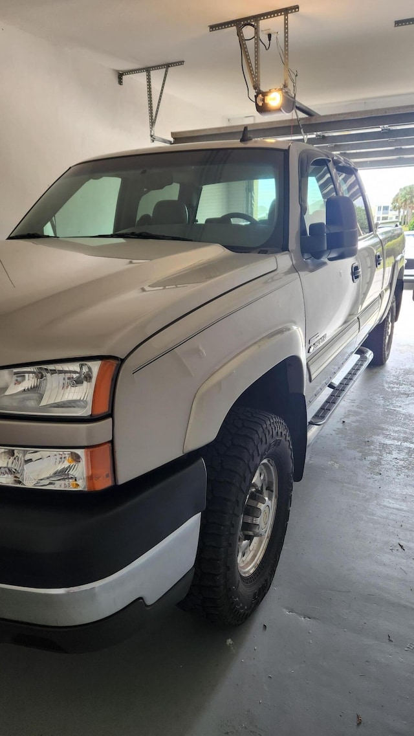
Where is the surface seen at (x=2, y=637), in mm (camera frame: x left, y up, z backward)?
(474, -626, -1178)

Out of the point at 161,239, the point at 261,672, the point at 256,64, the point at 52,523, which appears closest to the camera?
the point at 52,523

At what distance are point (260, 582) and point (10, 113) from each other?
518cm

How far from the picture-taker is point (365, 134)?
6832 mm

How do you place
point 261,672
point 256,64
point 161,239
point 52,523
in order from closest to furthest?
1. point 52,523
2. point 261,672
3. point 161,239
4. point 256,64

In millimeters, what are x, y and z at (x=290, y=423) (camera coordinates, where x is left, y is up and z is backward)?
(-359, -235, -2172)

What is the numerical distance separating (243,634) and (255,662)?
0.44ft

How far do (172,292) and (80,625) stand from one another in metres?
0.85

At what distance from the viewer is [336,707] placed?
152 cm

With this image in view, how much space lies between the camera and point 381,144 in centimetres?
802

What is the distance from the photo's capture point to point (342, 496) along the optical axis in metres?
2.71

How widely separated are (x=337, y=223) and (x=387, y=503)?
1447mm

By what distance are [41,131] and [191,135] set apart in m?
1.74

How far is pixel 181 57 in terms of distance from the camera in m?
6.26

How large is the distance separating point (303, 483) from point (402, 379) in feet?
7.68

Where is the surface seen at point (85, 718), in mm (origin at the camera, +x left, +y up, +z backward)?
(358, -1033, -1497)

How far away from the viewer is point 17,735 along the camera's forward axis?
144 centimetres

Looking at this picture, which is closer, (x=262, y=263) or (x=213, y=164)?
(x=262, y=263)

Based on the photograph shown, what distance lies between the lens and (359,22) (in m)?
5.27

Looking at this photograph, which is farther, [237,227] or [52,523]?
[237,227]

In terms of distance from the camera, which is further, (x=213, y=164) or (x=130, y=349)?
(x=213, y=164)

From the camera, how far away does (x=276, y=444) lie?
5.96 feet

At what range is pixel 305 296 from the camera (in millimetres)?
2154
